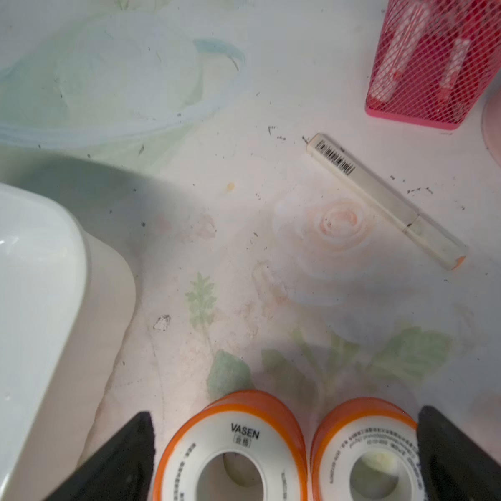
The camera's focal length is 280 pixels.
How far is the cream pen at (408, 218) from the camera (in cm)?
18.8
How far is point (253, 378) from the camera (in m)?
0.187
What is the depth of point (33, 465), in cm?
13.9
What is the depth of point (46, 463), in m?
0.149
